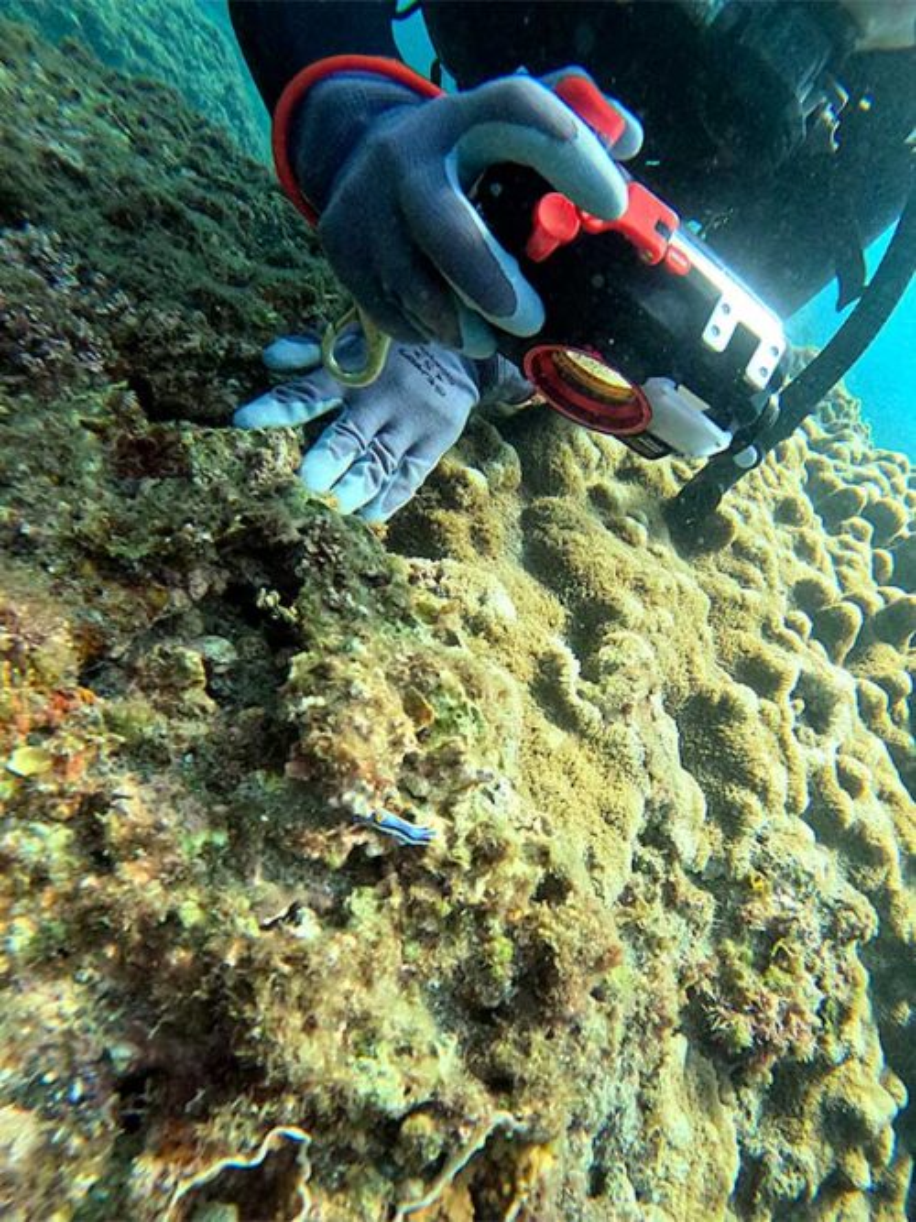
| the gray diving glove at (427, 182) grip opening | 11.2cm |
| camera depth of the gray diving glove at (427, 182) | 28.6cm |
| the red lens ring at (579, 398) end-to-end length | 7.0cm |
